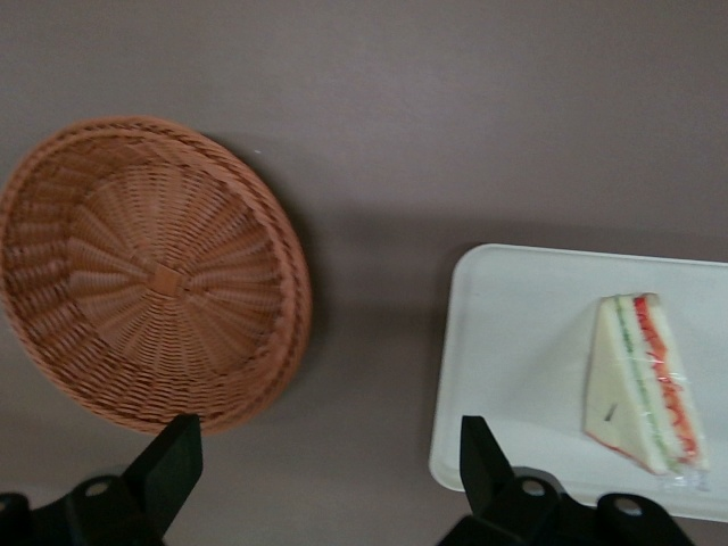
1. Would you say point (206, 182) sits under 20 centimetres away from the camera? Return a boolean.
False
2. Distance from point (592, 211) to point (206, 182) (cm)?
Approximately 34.0 centimetres.
3. What's the range from the camera to point (407, 182) (cm)?
Point (407, 182) sits about 38.9 centimetres away.
4. What depth does the camera see point (592, 211) at (cm)?
It's 38.2 centimetres away.
